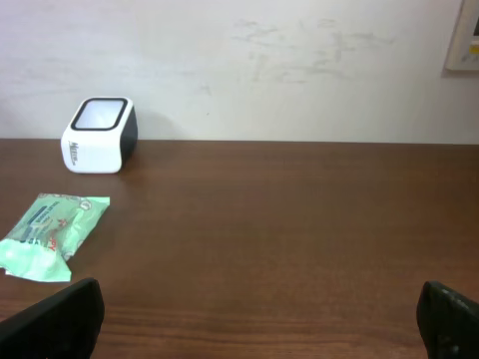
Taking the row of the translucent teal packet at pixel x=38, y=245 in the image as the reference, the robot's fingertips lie below it.
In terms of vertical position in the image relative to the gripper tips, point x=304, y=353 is further down.
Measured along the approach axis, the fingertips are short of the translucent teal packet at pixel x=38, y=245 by 0.177 m.
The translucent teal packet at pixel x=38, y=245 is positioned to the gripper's left.
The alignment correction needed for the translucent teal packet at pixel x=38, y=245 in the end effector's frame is 0.210 m left and 0.114 m down.
